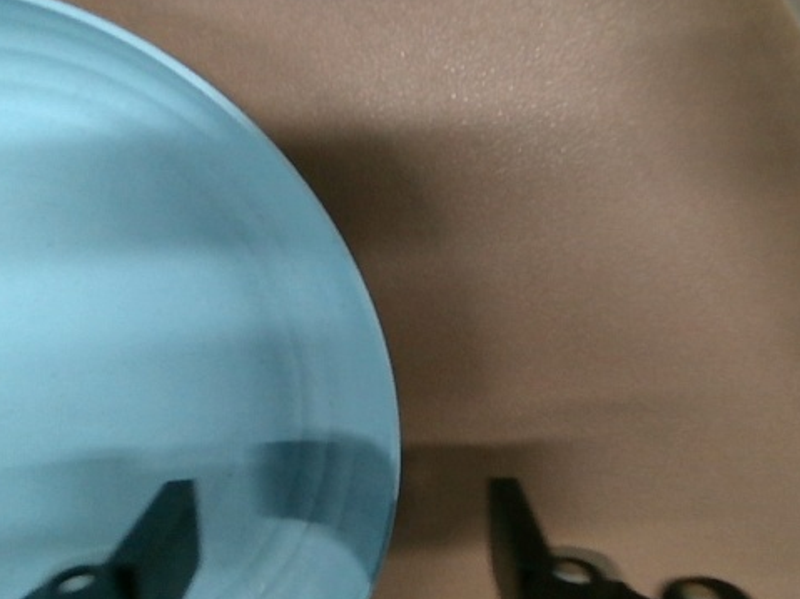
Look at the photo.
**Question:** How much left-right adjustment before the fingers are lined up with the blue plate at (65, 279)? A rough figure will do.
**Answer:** 7 centimeters to the left.

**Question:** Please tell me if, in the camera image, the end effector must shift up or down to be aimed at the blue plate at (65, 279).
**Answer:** Direction: up.

